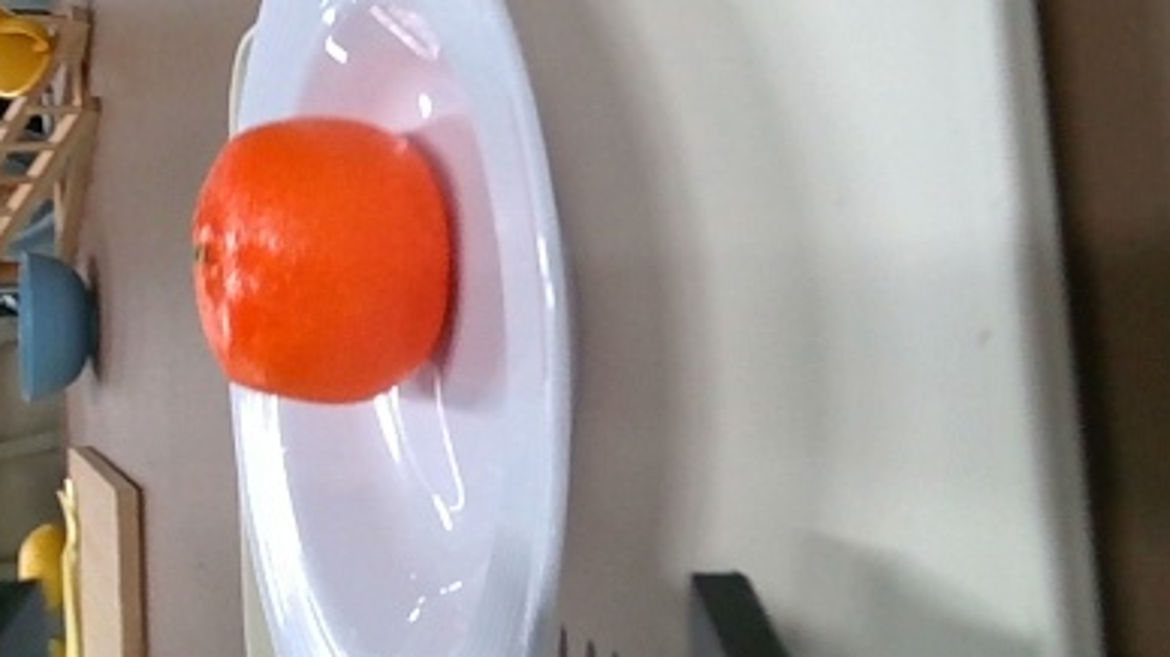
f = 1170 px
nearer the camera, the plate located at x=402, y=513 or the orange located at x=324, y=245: orange
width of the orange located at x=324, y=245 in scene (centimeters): 6.4
